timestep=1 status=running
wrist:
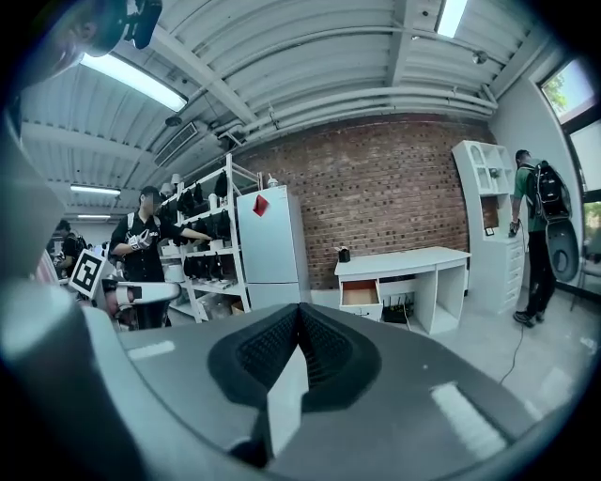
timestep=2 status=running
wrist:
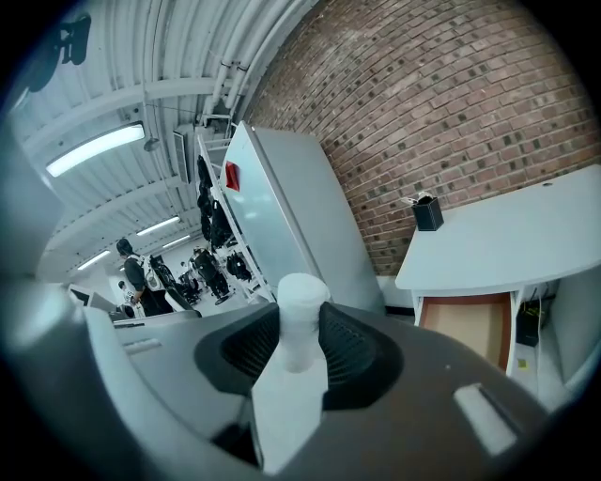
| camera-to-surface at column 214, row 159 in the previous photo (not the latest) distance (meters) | 2.0 |
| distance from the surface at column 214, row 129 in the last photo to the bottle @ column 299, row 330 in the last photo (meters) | 2.3 |
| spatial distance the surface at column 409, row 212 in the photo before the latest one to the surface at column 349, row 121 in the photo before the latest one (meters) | 1.4 |
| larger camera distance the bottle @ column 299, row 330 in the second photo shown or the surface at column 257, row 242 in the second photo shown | surface at column 257, row 242 in the second photo shown |
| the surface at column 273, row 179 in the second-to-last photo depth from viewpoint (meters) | 1.3 |
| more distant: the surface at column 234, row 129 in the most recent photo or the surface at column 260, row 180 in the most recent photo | surface at column 234, row 129 in the most recent photo |
